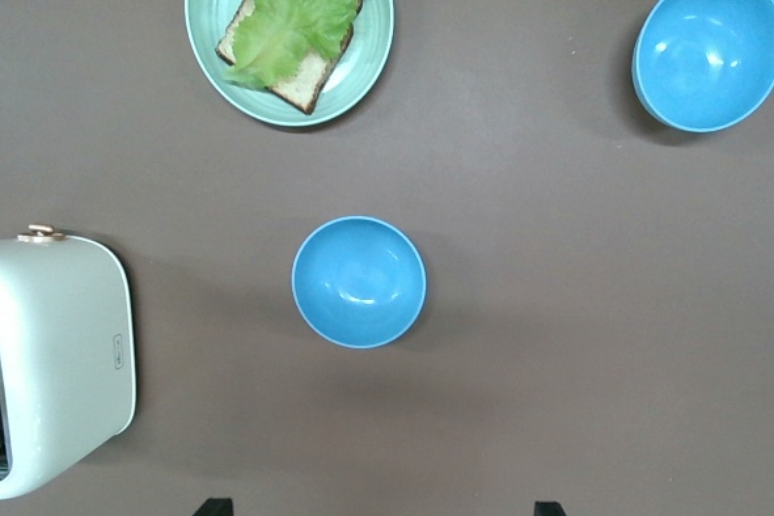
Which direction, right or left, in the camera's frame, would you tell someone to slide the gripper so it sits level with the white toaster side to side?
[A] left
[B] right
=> A
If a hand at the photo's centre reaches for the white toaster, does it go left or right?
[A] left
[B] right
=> A
